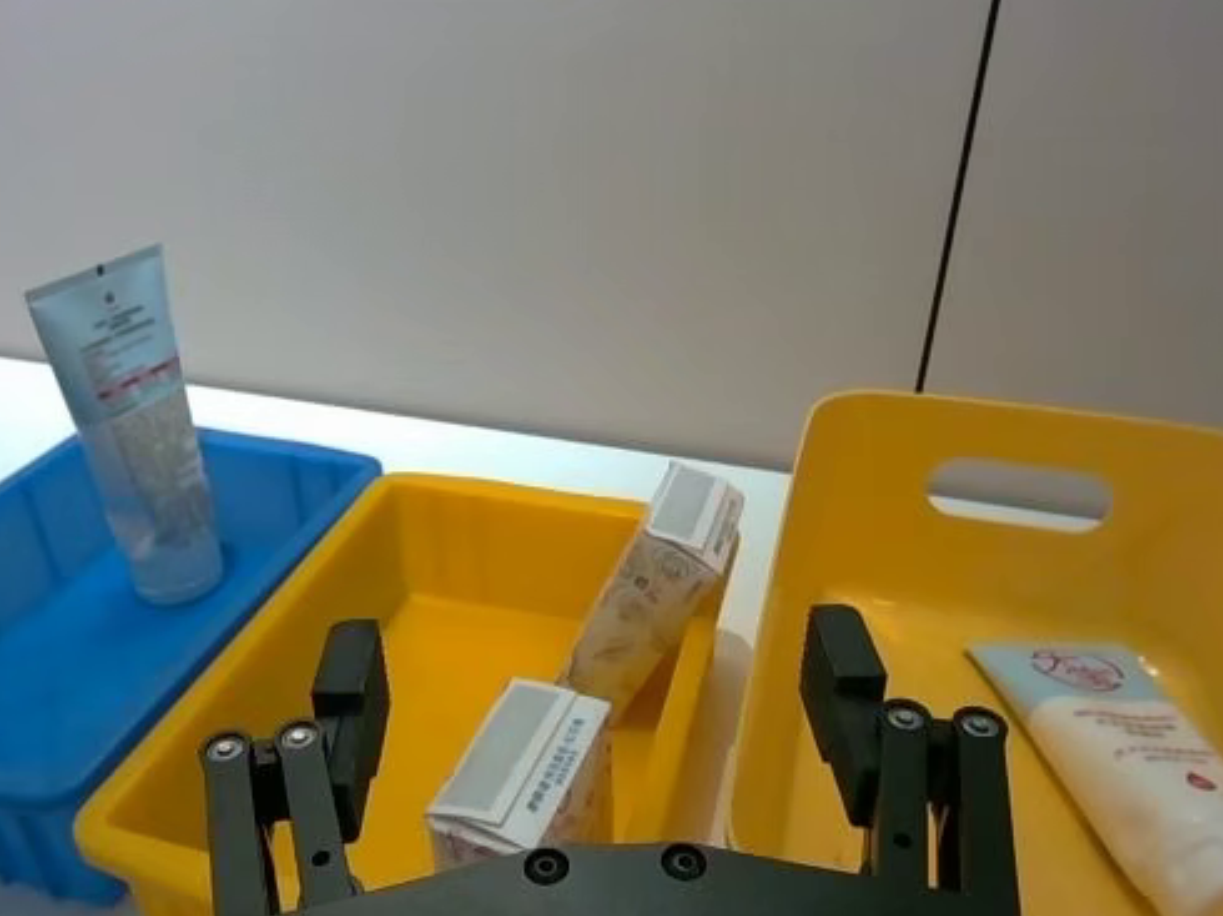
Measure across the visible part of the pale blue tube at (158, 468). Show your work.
True size: about 15.7 cm
Opposite edges: (92, 269), (199, 591)
Size in the image = sqrt((199 - 92)^2 + (591 - 269)^2) = 339 px
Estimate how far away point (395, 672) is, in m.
0.46
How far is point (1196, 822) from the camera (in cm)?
33.7
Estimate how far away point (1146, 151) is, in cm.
43.2
